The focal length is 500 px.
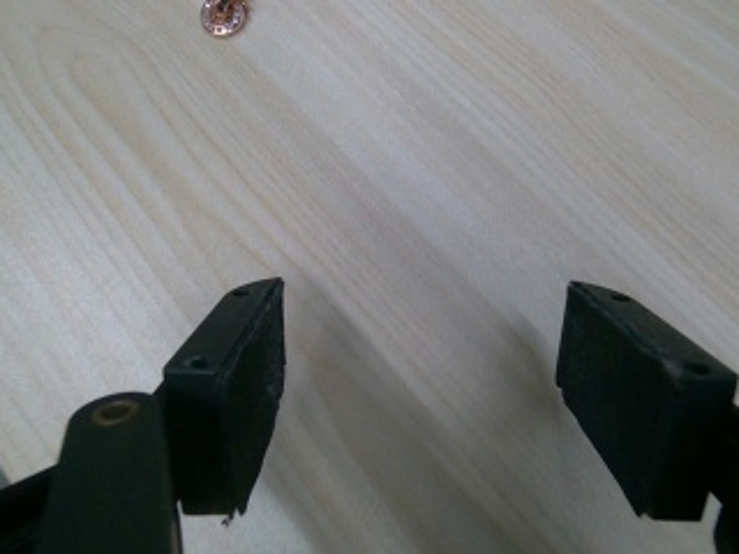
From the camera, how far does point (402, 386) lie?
0.12 m

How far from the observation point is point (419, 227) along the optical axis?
0.12 meters

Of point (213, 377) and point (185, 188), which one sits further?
point (185, 188)

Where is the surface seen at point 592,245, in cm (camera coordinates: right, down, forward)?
(5.4, -0.8, 12.2)

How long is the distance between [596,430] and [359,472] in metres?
0.05

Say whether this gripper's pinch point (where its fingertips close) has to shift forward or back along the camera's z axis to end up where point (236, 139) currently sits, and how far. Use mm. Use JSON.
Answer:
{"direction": "forward", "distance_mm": 20}

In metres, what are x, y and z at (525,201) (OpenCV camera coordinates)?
(0.039, -0.019, 0.125)

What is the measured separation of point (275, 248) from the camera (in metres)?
0.12

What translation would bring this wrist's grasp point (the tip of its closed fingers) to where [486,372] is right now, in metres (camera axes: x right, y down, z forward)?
(0.017, 0.016, 0.003)

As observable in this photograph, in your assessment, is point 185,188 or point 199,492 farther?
point 185,188

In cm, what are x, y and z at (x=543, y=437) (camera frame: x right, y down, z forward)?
(3.9, 3.6, 11.2)

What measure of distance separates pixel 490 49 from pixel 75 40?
0.12 meters

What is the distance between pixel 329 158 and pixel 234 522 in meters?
0.09

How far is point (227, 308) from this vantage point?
0.08m

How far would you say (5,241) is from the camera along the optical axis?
12.8cm

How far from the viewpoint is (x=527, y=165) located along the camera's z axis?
0.13 m

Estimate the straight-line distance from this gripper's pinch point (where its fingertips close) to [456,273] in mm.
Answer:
16

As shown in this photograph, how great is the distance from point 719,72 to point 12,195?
0.613 feet

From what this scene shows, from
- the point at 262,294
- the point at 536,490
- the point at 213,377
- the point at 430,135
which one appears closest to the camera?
the point at 213,377

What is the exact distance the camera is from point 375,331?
118mm

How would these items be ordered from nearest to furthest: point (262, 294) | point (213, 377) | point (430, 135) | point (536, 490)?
1. point (213, 377)
2. point (262, 294)
3. point (536, 490)
4. point (430, 135)

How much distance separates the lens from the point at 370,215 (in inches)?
4.92

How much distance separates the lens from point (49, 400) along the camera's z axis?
0.12 m

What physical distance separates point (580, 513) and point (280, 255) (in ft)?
0.29

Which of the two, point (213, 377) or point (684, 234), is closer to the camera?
point (213, 377)

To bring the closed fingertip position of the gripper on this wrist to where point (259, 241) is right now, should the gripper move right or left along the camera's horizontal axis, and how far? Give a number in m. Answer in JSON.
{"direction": "left", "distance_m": 0.037}

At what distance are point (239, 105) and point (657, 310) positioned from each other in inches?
4.62
